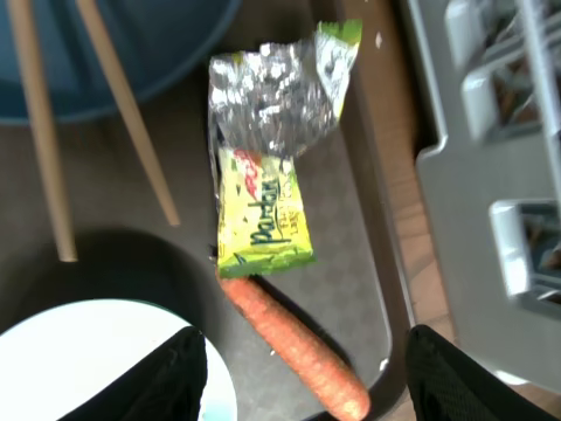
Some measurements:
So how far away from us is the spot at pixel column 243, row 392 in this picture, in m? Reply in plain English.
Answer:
Seen from the camera, the spot at pixel column 243, row 392 lies at a depth of 0.234 meters.
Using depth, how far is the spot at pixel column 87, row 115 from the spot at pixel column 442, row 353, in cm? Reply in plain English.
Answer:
Between the spot at pixel column 87, row 115 and the spot at pixel column 442, row 353, the distance is 16.1 centimeters.
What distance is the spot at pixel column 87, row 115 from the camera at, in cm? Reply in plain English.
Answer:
The spot at pixel column 87, row 115 is at a depth of 16.5 centimeters.
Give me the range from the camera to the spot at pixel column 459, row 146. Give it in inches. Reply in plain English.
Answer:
The spot at pixel column 459, row 146 has a depth from the camera of 8.4 inches.
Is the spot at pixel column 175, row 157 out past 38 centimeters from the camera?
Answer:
no
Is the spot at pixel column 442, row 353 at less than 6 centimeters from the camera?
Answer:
no
